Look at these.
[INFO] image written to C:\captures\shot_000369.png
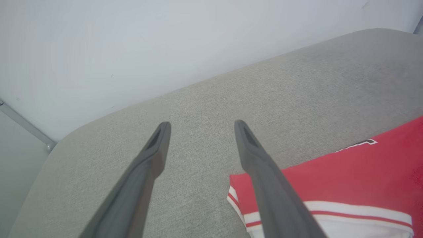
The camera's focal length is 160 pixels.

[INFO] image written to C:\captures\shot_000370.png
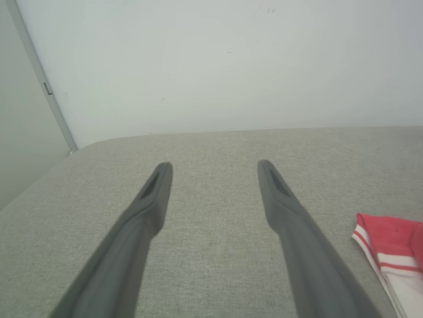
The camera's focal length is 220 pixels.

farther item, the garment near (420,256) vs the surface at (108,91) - the surface at (108,91)
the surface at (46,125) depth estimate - 0.691 m
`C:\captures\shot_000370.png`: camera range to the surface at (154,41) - 0.595 m
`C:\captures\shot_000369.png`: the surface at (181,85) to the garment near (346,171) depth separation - 0.430 m
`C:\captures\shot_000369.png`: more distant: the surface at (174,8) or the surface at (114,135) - the surface at (174,8)
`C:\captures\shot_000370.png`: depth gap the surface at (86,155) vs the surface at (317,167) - 0.158 m
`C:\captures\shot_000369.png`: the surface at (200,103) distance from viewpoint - 0.378 m
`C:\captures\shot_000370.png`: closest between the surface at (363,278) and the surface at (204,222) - the surface at (363,278)
